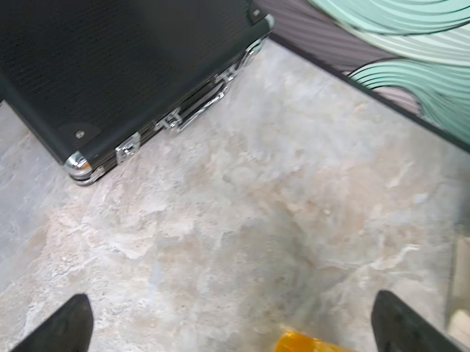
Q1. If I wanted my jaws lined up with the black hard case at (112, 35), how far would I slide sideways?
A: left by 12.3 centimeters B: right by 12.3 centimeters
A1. A

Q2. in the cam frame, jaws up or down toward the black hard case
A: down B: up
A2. B

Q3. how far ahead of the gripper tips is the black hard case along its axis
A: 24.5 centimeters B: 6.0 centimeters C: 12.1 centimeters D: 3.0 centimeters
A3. A

